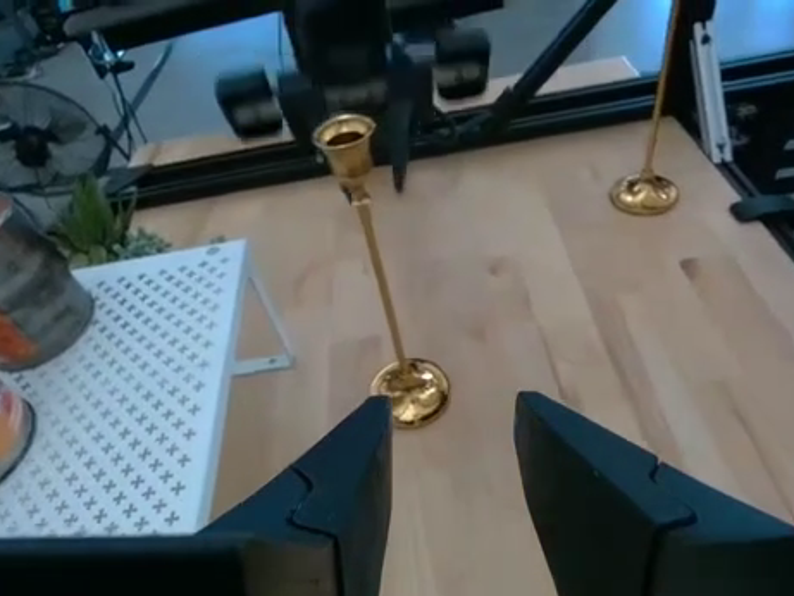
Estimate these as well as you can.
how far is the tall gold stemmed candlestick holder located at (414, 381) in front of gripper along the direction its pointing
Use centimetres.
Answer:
30.4
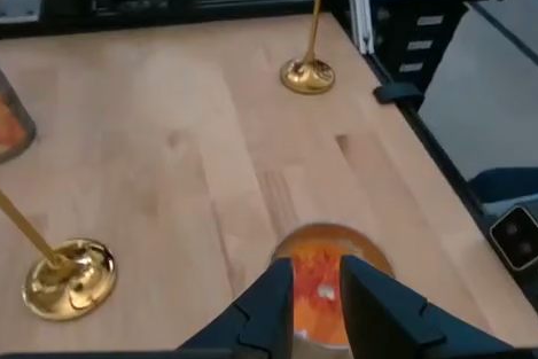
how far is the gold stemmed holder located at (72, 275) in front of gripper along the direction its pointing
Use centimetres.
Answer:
13.8
